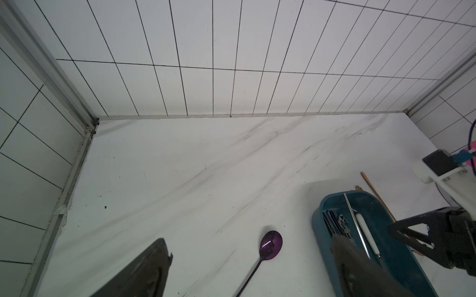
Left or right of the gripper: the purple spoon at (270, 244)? Pretty sure it's right.
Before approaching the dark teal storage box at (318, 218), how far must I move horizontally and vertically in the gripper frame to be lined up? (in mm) The gripper should go 146 millimetres right and 182 millimetres down.
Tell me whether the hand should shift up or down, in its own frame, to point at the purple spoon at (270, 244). For pointing at the purple spoon at (270, 244), the required vertical shift in the gripper's own frame is down.
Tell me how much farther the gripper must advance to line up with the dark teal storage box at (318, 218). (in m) 0.178 metres in the pointing direction.
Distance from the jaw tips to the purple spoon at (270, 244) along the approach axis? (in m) About 0.147 metres.
